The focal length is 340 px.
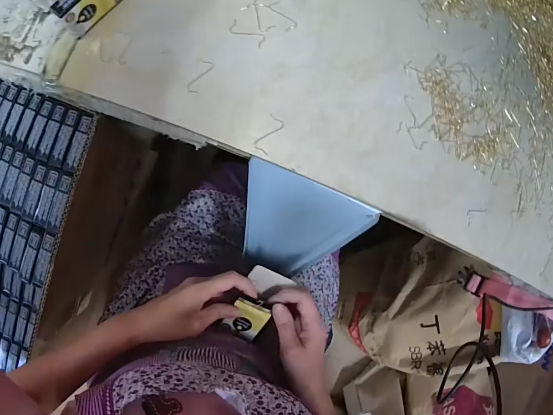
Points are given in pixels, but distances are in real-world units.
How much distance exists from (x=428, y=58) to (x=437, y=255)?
17.42 inches

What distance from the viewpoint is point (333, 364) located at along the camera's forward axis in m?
1.032

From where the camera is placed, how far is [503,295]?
49.7 centimetres

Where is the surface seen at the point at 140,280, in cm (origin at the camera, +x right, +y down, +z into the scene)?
(-18.4, 10.3, 43.9)

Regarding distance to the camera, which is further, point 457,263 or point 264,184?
point 457,263

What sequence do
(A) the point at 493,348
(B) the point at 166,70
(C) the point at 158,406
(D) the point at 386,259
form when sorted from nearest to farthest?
(C) the point at 158,406 < (B) the point at 166,70 < (A) the point at 493,348 < (D) the point at 386,259

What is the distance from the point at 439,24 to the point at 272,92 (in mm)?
250

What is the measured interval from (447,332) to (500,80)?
0.472 m

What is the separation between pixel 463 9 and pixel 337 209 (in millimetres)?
333

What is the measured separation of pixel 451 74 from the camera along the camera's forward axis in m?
0.356

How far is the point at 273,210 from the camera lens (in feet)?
1.185

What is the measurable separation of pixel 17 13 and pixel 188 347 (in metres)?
0.444

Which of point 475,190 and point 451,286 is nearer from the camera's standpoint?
point 475,190

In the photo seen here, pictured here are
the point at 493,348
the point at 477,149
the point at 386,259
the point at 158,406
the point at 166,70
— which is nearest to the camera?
the point at 158,406

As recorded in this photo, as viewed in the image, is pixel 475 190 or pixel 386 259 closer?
pixel 475 190

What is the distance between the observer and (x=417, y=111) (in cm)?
34.9

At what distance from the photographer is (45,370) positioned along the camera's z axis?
27.2 centimetres

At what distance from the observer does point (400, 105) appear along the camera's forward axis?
0.345m

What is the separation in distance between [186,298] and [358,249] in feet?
2.450

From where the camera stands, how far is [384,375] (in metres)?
0.981

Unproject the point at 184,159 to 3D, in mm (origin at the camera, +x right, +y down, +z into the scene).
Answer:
(-270, -142, 981)

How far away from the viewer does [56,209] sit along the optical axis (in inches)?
12.87

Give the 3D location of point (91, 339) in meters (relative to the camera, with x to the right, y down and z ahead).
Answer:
(-0.185, 0.143, 0.300)
